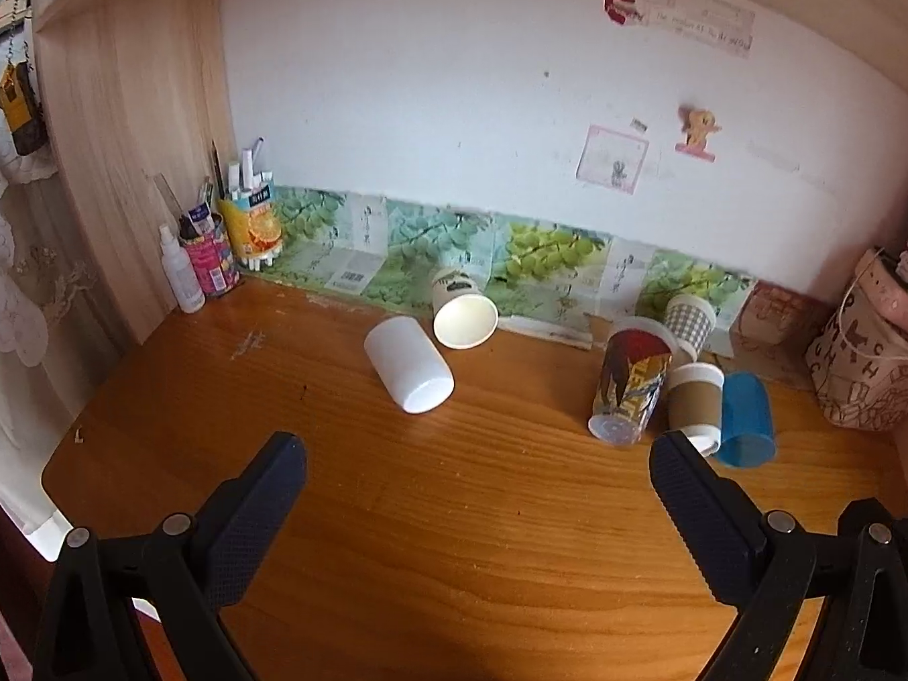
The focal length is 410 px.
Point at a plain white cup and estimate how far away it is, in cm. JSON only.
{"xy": [414, 375], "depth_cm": 38.5}
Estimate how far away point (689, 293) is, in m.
0.514
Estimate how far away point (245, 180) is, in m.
0.483
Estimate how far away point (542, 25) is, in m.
0.356
